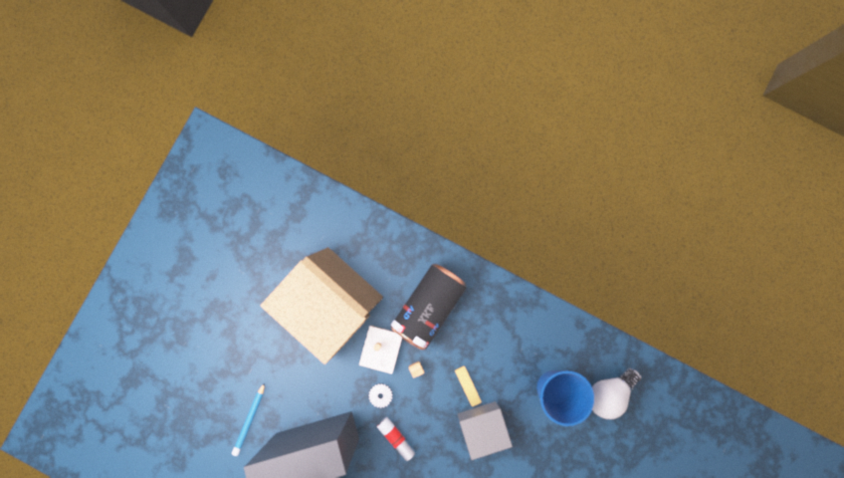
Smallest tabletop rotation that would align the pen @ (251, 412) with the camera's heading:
20°
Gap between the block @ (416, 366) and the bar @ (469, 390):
5.0 centimetres
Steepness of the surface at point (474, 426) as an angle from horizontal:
0°
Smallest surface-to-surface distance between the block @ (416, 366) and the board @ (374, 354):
2.3 centimetres
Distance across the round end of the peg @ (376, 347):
1.2 centimetres
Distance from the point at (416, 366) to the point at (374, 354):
6.9 centimetres
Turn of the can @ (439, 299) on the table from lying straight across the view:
56°
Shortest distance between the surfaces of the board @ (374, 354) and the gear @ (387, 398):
2.1 centimetres
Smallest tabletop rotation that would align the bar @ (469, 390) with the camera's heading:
28°
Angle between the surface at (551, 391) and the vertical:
90°
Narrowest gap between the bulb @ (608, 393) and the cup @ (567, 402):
1.6 centimetres
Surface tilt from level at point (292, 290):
0°
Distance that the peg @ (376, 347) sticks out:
2.9 centimetres
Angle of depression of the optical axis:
86°
